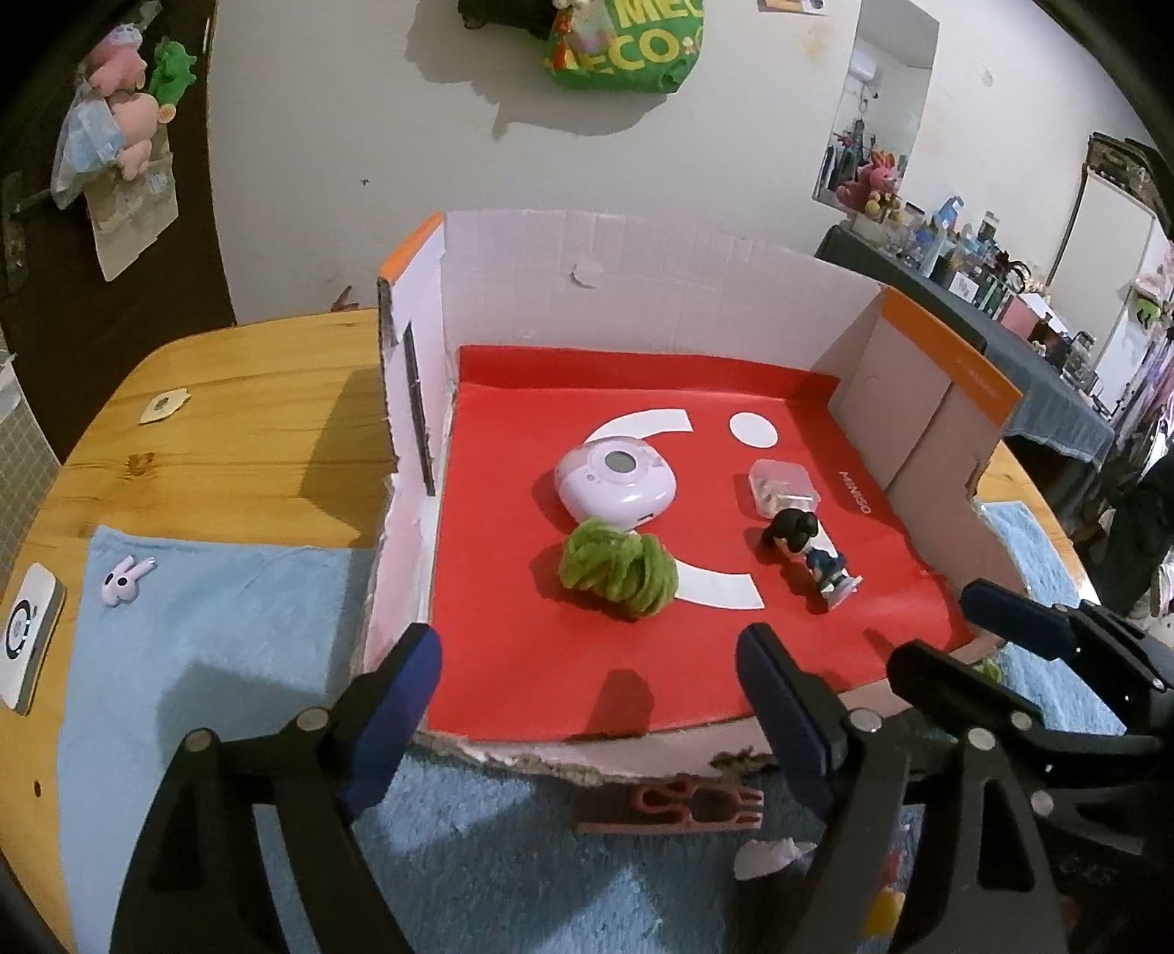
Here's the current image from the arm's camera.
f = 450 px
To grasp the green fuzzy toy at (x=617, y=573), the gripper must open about 2.7 centimetres.
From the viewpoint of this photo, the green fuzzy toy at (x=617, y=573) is 15.5 centimetres away.
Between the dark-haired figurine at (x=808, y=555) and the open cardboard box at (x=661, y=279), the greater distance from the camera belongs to the open cardboard box.
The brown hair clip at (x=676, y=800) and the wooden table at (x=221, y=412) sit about 35.1 centimetres from each other.
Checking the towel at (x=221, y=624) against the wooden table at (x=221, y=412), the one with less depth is the towel.
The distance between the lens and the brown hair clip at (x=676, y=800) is 12.1 centimetres.
